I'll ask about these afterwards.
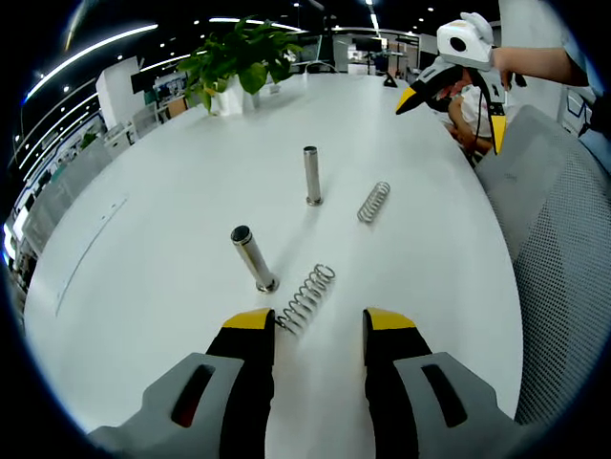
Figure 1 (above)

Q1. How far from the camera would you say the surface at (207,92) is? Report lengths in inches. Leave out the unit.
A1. 17.0

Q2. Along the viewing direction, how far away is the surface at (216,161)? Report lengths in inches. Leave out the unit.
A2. 11.5

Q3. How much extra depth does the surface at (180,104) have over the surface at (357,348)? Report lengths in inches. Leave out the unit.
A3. 112.4

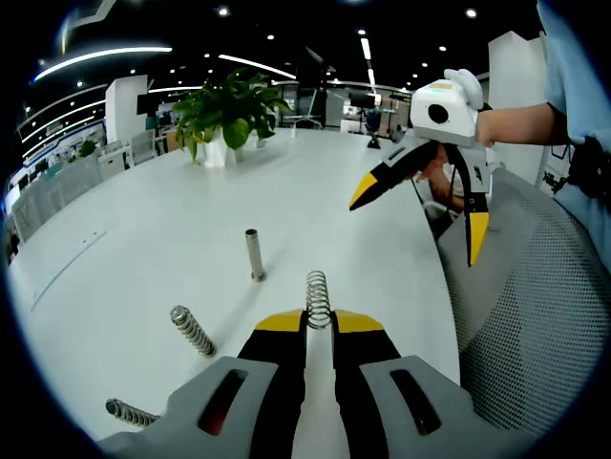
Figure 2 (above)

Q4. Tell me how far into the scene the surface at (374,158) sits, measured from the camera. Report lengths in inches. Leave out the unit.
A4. 29.8

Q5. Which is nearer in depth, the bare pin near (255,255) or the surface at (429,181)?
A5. bare pin near (255,255)

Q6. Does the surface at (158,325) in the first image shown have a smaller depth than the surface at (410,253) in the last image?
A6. Yes.

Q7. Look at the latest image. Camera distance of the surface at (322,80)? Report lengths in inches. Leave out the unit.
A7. 64.0

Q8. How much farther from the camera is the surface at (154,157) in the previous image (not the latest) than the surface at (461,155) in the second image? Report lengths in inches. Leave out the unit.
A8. 8.3

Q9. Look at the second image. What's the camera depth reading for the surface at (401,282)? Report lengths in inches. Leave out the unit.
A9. 8.1

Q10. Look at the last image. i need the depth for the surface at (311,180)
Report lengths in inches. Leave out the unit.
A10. 18.7

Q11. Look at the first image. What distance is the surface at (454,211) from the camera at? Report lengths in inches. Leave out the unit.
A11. 7.0

